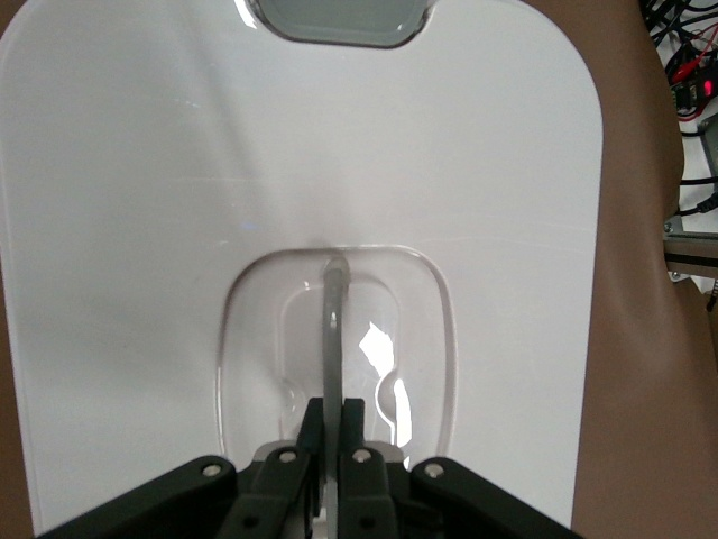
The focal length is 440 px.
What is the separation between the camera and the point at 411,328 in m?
0.200

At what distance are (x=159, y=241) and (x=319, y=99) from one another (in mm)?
87

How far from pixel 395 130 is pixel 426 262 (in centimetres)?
5.9

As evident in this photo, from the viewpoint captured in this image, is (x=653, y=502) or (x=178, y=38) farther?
(x=653, y=502)

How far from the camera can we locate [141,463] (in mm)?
186

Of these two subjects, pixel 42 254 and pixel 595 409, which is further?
pixel 595 409

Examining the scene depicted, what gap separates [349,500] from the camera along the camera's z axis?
0.094 metres

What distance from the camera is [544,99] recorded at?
0.183 meters

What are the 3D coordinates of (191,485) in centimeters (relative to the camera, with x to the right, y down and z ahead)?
(-4.2, 5.1, 10.5)

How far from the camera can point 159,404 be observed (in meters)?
0.185

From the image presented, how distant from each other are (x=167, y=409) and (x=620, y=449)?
0.572 meters

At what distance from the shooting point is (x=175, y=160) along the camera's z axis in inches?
6.77

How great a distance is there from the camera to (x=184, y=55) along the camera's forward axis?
0.532 feet

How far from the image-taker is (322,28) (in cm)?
16.9

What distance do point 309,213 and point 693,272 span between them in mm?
526

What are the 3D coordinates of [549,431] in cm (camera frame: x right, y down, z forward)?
(9.2, 7.7, 21.2)

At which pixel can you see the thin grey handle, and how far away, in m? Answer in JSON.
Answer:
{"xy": [333, 338], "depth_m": 0.149}

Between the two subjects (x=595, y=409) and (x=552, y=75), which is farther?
(x=595, y=409)
